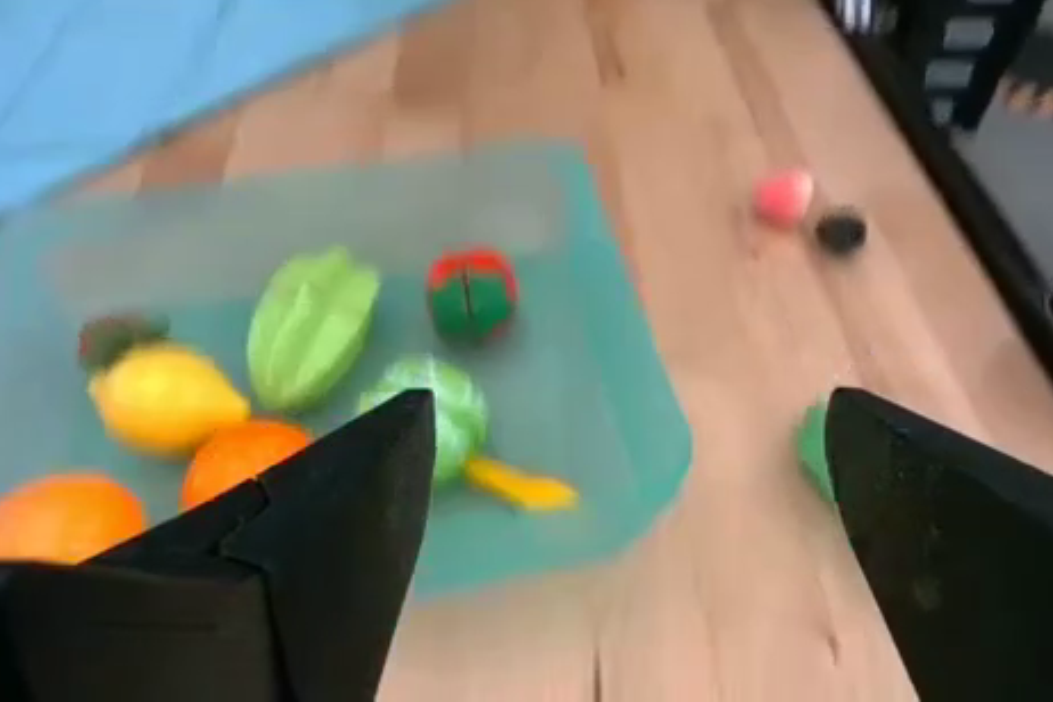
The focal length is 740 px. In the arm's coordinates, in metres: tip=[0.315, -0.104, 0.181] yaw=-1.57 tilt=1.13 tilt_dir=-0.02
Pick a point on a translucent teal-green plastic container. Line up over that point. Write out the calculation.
Translucent teal-green plastic container: pixel (174, 254)
Going straight down, the gripper lands: below the image
Gap right in the image: about -0.178 m
Gap up in the image: about 0.191 m
Image right, in the arm's axes = (cos(yaw), sin(yaw)) = (cos(-1.57), sin(-1.57)) = (0.001, -1.000)
Image up, in the arm's axes = (-sin(yaw), cos(yaw)) = (1.000, 0.001)
Move = gap right * image right + gap up * image up = -0.178 * (0.001, -1.000) + 0.191 * (1.000, 0.001) = (0.191, 0.178) m
New position = tip + move = (0.315, -0.104) + (0.191, 0.178) = (0.506, 0.074) m
Distance to move = sqrt(0.191^2 + 0.178^2) = 0.261 m
Lined up already (within 0.02 m)? 0.261 >= 0.02, so no
